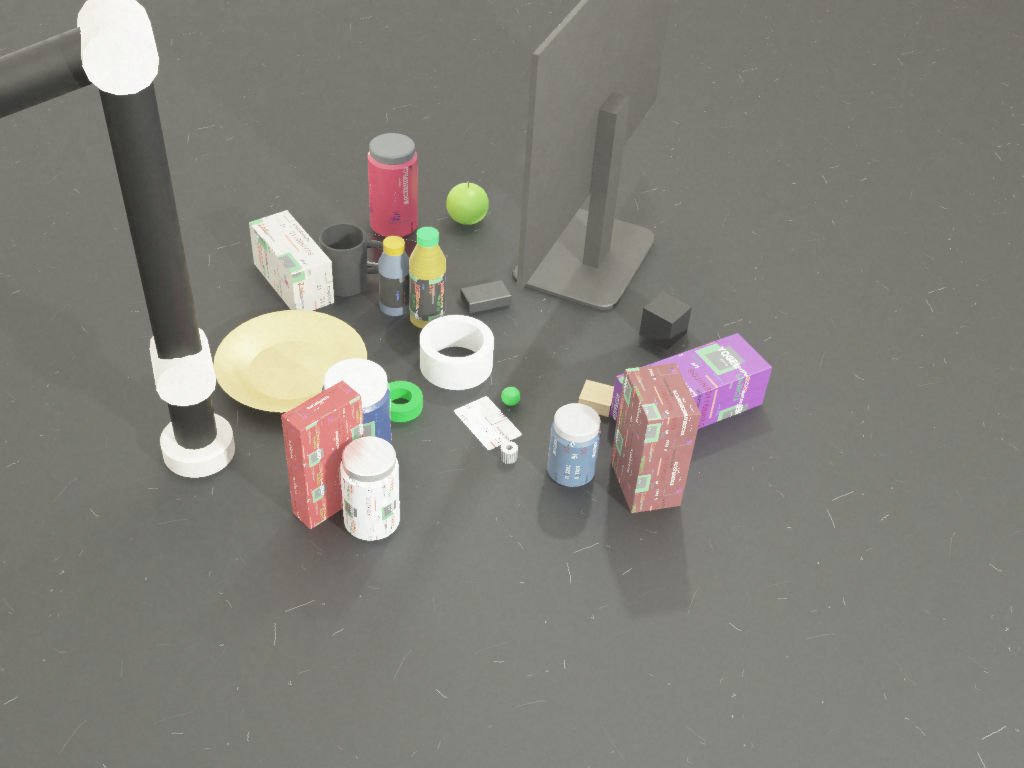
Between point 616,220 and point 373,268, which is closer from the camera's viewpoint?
point 373,268

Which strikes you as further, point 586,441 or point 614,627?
point 586,441

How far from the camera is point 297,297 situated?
5.604ft

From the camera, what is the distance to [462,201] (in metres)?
1.87

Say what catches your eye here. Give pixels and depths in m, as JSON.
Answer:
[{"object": "plate", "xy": [283, 357], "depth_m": 1.659}, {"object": "block", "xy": [486, 296], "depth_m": 1.754}]

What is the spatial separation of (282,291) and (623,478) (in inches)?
23.28

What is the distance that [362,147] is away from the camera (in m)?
2.06

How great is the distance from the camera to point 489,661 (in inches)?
52.11

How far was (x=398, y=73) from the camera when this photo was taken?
225.1 cm

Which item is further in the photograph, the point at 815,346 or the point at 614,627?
the point at 815,346

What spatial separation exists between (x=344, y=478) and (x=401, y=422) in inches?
8.79

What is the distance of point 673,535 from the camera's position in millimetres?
1468

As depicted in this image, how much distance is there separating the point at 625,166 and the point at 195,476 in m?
0.96

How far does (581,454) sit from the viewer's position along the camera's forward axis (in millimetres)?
1469

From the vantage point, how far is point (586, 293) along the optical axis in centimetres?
178.6

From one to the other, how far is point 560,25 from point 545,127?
0.12 meters

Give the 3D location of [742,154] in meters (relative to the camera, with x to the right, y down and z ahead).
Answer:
(0.408, -0.407, 2.105)

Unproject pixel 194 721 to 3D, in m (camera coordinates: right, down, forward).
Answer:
(-0.335, 0.356, 1.252)
